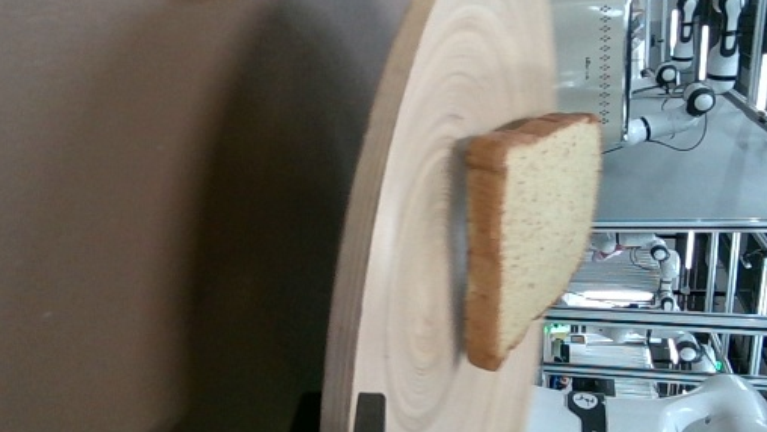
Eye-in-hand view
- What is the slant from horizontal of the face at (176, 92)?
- approximately 0 deg
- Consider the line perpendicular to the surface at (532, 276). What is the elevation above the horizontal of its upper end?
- approximately 70 deg
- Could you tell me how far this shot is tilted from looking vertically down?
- approximately 72 deg
